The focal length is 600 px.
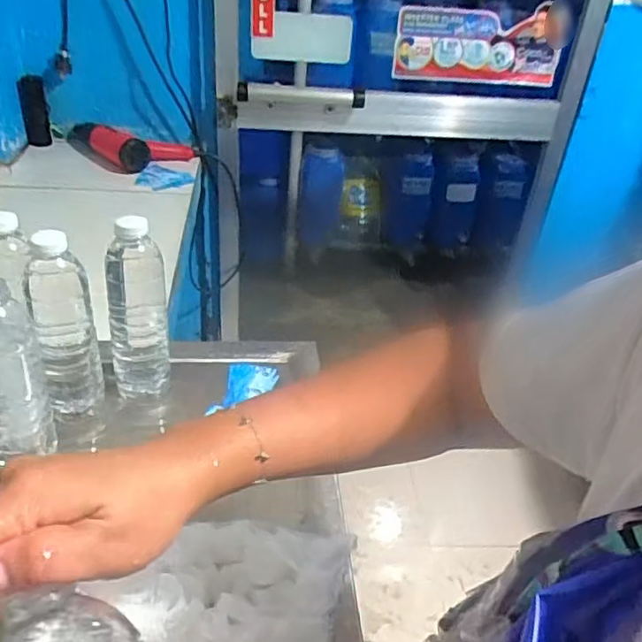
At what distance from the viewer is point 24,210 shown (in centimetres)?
123.7

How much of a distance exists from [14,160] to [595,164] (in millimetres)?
1562

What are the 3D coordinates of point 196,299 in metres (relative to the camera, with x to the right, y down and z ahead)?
(-0.354, -0.062, 1.720)

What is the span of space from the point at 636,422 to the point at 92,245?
1241mm

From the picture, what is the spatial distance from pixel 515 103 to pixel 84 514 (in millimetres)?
1734

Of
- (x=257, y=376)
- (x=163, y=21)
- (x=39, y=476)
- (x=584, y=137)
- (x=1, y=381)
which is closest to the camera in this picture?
(x=39, y=476)

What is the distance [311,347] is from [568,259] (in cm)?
136.0

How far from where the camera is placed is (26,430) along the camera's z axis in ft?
1.819

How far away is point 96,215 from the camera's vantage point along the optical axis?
49.76 inches

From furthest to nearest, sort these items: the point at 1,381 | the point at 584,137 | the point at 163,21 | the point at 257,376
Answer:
1. the point at 584,137
2. the point at 163,21
3. the point at 257,376
4. the point at 1,381

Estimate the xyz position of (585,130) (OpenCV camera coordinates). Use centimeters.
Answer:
(74.5, -53.6, 169.6)

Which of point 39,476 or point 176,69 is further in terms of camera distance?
point 176,69

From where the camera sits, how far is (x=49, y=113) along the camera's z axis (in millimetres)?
1415

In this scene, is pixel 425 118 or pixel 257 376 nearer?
pixel 257 376

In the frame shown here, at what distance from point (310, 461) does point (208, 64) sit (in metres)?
1.313

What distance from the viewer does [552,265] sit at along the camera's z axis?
1.859m

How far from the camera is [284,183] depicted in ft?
7.587

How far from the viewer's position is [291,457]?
1.128 ft

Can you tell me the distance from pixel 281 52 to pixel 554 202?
0.965 metres

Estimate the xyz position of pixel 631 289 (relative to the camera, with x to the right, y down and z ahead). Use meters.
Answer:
(0.137, -0.014, 0.265)

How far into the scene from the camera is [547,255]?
1.851 m

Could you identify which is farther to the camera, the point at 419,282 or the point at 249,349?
the point at 419,282

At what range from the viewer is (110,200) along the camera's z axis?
4.080 feet
